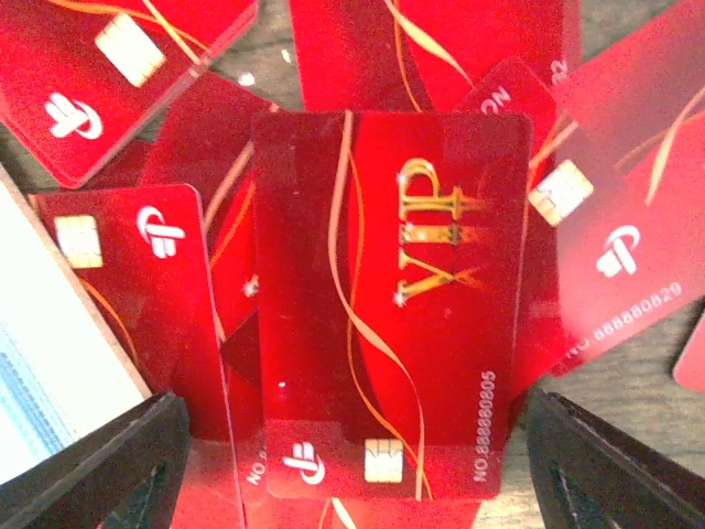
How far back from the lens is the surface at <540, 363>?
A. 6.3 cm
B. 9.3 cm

B

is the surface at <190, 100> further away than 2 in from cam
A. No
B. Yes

B

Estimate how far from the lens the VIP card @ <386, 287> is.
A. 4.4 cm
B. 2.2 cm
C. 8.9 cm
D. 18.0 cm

C

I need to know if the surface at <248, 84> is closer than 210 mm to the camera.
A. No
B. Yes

B

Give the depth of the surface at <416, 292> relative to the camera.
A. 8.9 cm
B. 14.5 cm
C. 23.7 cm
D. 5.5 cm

A

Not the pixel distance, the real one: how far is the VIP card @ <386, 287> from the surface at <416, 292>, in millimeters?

7 mm.

